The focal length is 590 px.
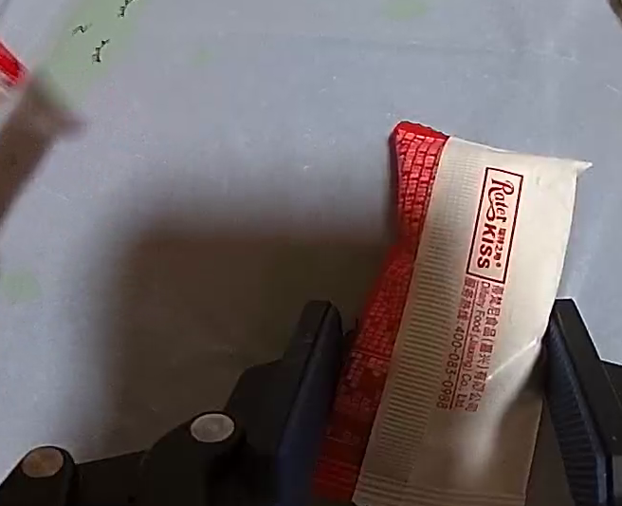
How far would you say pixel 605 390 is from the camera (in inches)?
3.30

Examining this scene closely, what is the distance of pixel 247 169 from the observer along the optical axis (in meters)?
0.15

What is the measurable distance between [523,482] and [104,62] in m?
0.17

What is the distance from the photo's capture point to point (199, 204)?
151 millimetres

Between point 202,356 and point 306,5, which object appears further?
point 306,5

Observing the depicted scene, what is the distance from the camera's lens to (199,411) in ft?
0.43

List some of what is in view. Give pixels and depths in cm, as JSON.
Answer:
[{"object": "red-and-white wafer packet", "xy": [471, 318], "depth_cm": 10.9}]

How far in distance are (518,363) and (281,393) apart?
0.04 metres

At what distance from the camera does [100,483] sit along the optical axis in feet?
0.26

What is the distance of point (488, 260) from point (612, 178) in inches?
1.76

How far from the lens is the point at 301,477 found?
3.42 inches

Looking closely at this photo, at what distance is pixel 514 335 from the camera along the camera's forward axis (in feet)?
0.35

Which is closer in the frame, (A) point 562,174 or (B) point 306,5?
(A) point 562,174

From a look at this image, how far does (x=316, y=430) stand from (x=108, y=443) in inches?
2.47

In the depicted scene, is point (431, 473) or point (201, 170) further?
point (201, 170)

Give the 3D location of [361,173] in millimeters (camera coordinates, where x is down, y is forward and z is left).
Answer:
(-20, 143, -12)

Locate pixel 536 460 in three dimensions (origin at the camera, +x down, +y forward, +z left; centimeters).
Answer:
(4.4, 10.8, -4.3)

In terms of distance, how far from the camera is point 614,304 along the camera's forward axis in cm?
11.6
